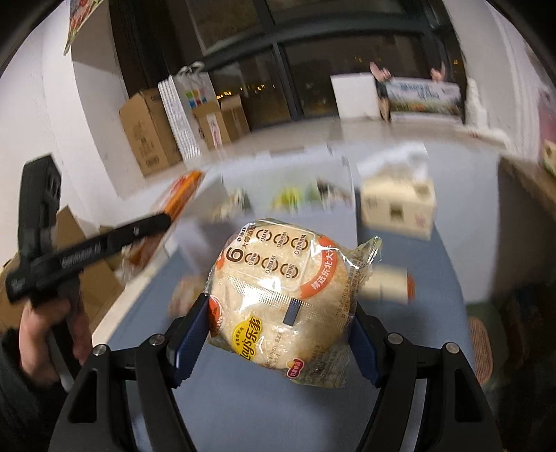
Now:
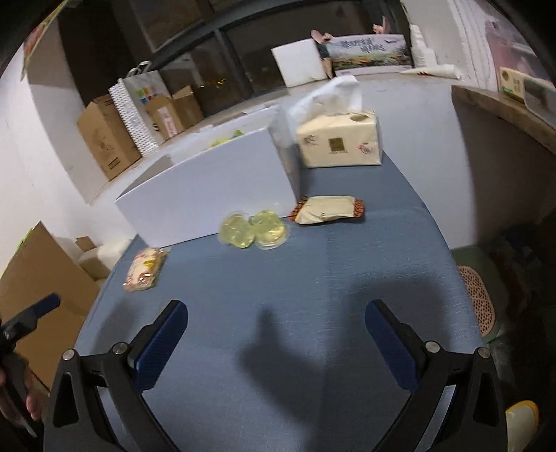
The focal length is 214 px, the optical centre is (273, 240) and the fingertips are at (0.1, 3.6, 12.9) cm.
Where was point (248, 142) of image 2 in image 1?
[334, 217]
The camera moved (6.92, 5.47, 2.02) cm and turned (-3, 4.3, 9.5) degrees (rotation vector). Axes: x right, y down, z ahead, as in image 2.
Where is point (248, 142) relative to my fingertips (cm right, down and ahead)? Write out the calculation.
Same point in image 1: (334, 217)
Lens distortion: too large to triangulate
Depth by eye ≈ 21.4 cm
Right of the camera ≈ -2.8 cm
Down from the camera ≈ -10.7 cm
Offset = (right, down, depth) - fingertips = (-2.8, -10.7, 21.4) - (0.1, 3.6, 12.9) = (-2.9, -14.3, 8.5) cm
Between the fingers? no
